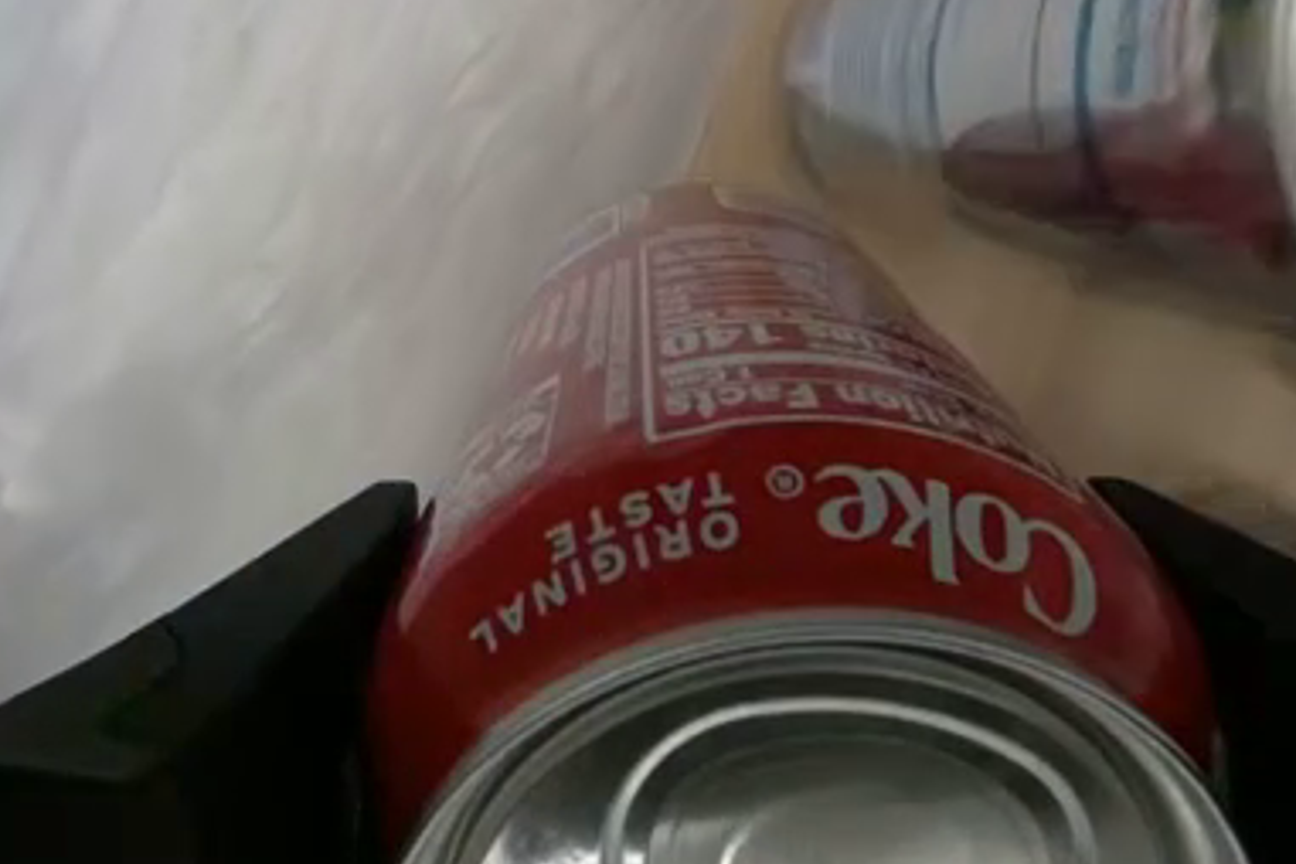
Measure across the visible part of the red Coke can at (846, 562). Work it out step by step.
True size ≈ 5.1 cm
Opposite edges: (416, 562), (1151, 562)
Apparent size = 1151 - 416 = 735 px
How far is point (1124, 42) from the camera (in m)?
0.107
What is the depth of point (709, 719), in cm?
6.5
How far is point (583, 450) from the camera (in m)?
0.078
